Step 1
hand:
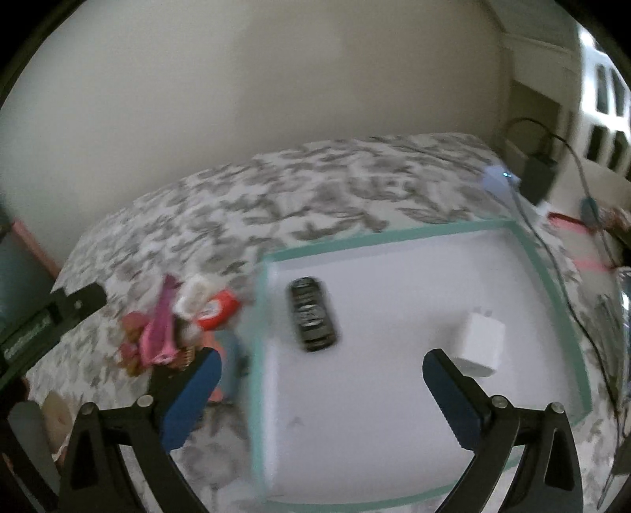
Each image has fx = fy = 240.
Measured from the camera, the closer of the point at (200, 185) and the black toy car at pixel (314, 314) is the black toy car at pixel (314, 314).
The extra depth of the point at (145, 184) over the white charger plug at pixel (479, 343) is 37.6 centimeters.
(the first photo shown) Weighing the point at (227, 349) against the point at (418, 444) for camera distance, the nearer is the point at (418, 444).
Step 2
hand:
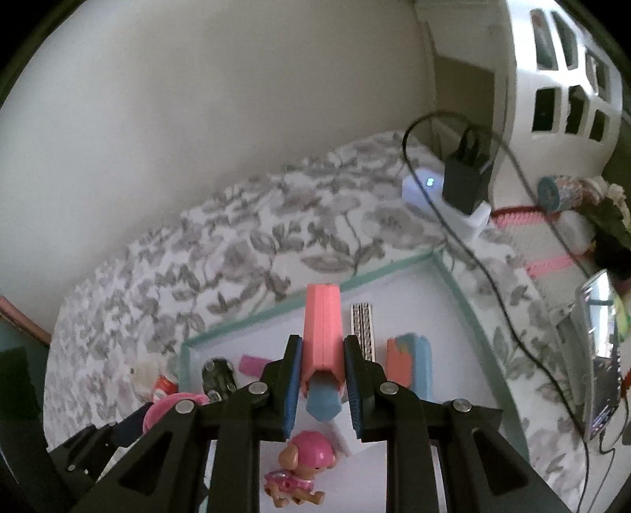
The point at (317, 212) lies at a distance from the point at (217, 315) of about 19.3 centimeters.
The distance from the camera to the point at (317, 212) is 33.0 centimeters.
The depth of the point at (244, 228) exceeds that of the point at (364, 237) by 7.1 centimeters.
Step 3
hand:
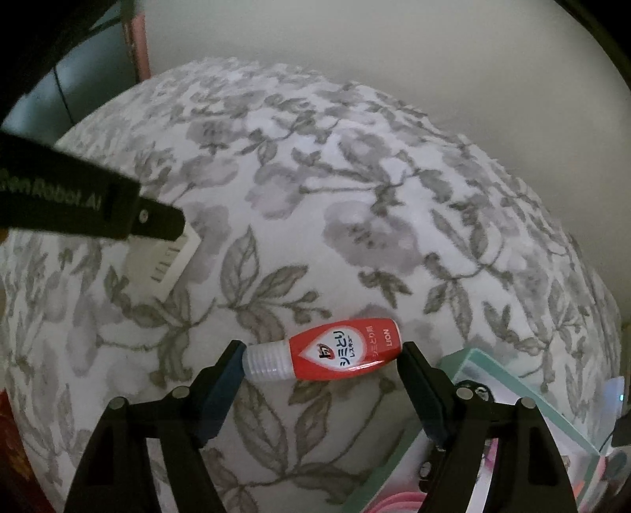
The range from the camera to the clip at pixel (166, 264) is 13.0 centimeters.
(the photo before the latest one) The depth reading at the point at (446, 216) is 24.8 centimeters.
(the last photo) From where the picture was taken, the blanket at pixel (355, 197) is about 18.6 centimeters away.
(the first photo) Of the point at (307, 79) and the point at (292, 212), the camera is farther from the point at (307, 79).
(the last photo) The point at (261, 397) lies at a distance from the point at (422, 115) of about 40.7 centimeters.
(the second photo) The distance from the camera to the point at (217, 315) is 28.5 centimeters.
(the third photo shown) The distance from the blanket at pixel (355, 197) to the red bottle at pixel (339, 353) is 13.0 centimeters.
